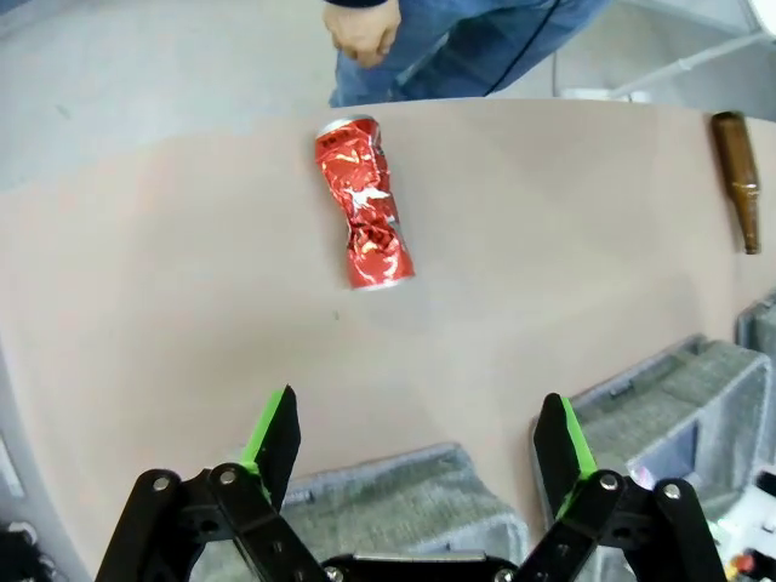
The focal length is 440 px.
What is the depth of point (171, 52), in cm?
102.8
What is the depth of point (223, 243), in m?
0.338
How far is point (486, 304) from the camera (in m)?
0.388
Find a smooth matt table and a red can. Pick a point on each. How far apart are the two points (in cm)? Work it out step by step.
Smooth matt table: at (546, 266), depth ≈ 39.9 cm
Red can: at (364, 204), depth ≈ 31.3 cm
Difference in the image plane ≈ 17.2 cm
Depth difference = 39.9 − 31.3 = 8.6 cm
Straight-line distance = √(difference in the image plane² + depth difference²) = √(17.2² + 8.6²) = 19.2 cm
